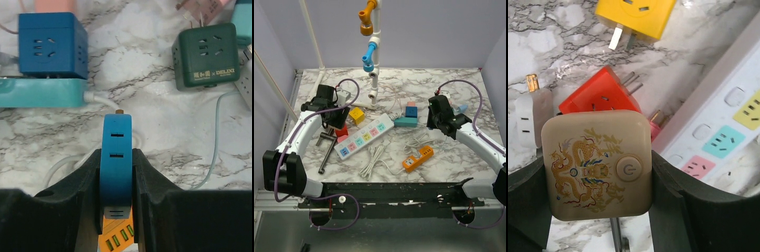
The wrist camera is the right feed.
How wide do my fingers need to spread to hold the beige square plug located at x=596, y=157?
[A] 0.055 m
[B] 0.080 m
[A]
